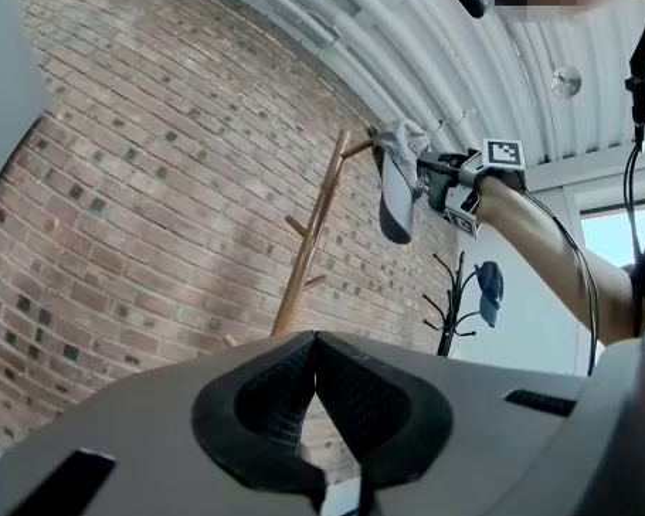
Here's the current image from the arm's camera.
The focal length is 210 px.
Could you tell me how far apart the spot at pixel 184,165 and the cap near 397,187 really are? around 61.8 cm
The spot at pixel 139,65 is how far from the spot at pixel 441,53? around 165.8 cm
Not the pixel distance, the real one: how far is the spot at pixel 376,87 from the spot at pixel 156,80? around 110.4 cm
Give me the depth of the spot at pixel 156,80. around 45.2 cm
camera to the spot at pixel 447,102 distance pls around 94.6 cm
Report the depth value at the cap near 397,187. around 33.1 cm
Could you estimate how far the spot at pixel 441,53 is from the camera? around 91.7 cm
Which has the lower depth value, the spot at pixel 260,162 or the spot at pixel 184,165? the spot at pixel 184,165
